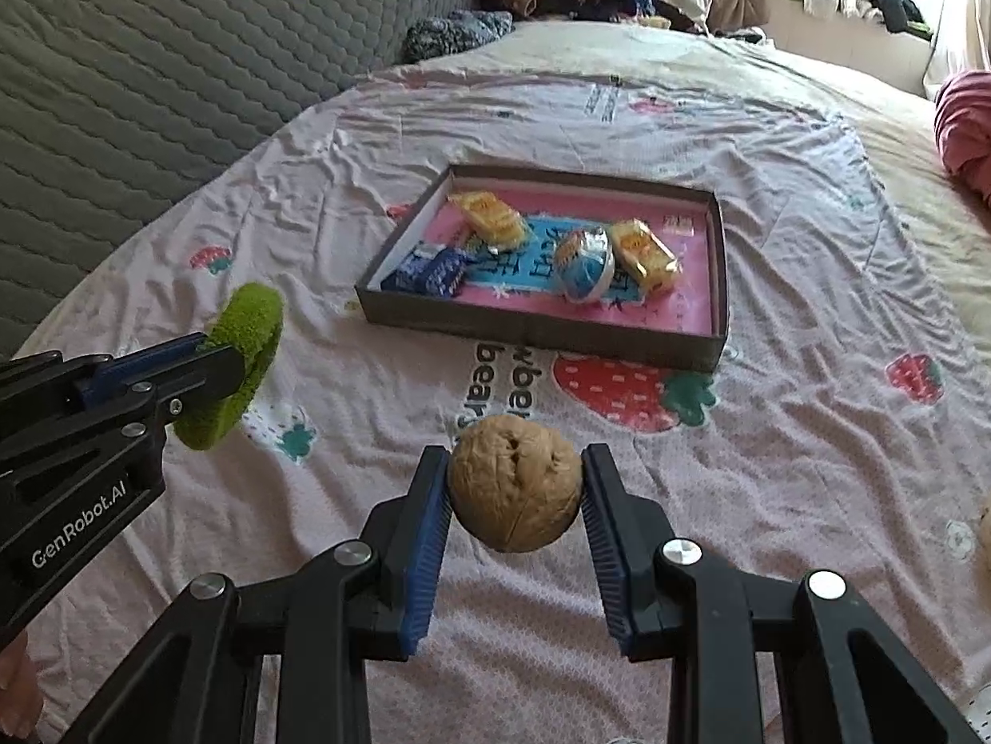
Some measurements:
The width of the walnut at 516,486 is 3 centimeters.
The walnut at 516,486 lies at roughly 10 centimeters from the camera.
